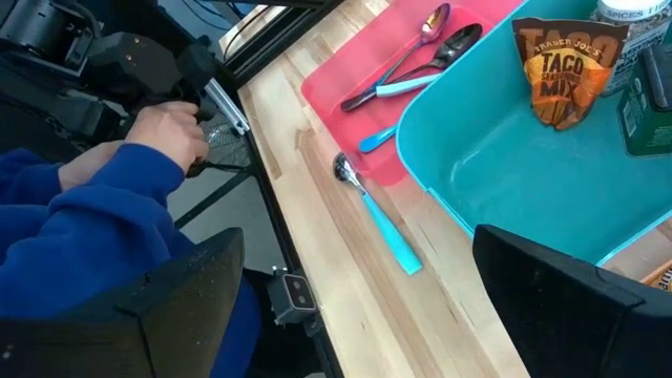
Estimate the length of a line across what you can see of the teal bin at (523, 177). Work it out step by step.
Actual size ≈ 20.9 cm
Edge pixels: (473, 47), (618, 250)
Apparent size = √((618 − 473)² + (250 − 47)²) = 249 px
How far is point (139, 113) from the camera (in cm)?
36.1
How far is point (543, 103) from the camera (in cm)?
33.9
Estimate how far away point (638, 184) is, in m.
0.297
